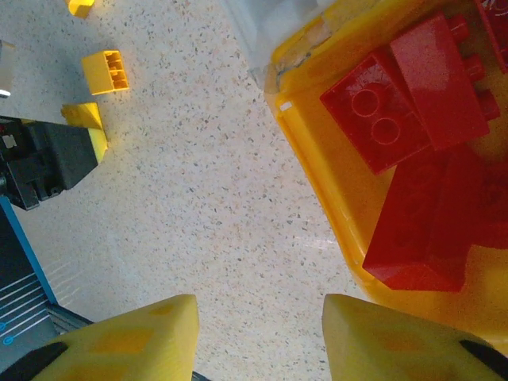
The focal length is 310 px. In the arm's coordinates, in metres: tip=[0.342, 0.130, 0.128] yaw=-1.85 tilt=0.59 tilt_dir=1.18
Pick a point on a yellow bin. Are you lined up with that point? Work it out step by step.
Yellow bin: at (317, 167)
Going straight down, the gripper lands at: (344, 213)
Offset right in the picture: about -0.015 m
Offset up in the picture: about 0.021 m
Picture right, in the arm's axes = (cos(yaw), sin(yaw)) = (cos(-1.85), sin(-1.85)) = (-0.276, -0.961)
Picture up, in the arm's axes = (-sin(yaw), cos(yaw)) = (0.961, -0.276)
Move = offset right * picture right + offset up * picture up = -0.015 * (-0.276, -0.961) + 0.021 * (0.961, -0.276) = (0.024, 0.009) m
Target = tip + move = (0.342, 0.130) + (0.024, 0.009) = (0.366, 0.139) m
Length of the move = sqrt(0.024^2 + 0.009^2) = 0.026 m
Lined up (within 0.02 m)? 0.026 >= 0.02, so no
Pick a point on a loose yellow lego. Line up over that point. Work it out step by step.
Loose yellow lego: at (107, 71)
Going straight down, the gripper lands at: (344, 213)
Offset right in the picture: about -0.215 m
Offset up in the picture: about 0.064 m
Picture right, in the arm's axes = (cos(yaw), sin(yaw)) = (cos(-1.85), sin(-1.85)) = (-0.276, -0.961)
Picture up, in the arm's axes = (-sin(yaw), cos(yaw)) = (0.961, -0.276)
Move = offset right * picture right + offset up * picture up = -0.215 * (-0.276, -0.961) + 0.064 * (0.961, -0.276) = (0.121, 0.189) m
Target = tip + move = (0.342, 0.130) + (0.121, 0.189) = (0.463, 0.319) m
Length of the move = sqrt(0.121^2 + 0.189^2) = 0.224 m
Already lined up (within 0.02 m)? 0.224 >= 0.02, so no
